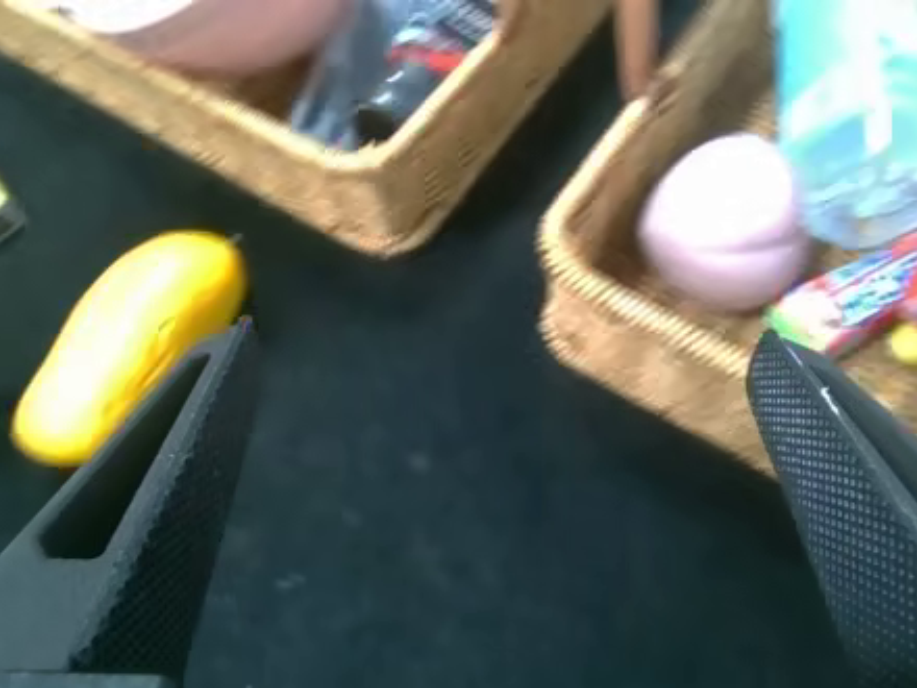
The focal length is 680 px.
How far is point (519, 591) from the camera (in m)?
0.261
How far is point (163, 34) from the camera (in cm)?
29.5
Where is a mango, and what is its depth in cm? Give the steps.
Position in the image: (124, 342)
Endpoints: (14, 443), (230, 239)
Apparent size = √((230 − 14)² + (443 − 239)²) = 297 px
True size ≈ 12.7 cm
Distance from the camera = focal length × true size / apparent size = 680 × 12.7 / 297 = 29.1 cm
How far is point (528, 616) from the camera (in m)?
0.257
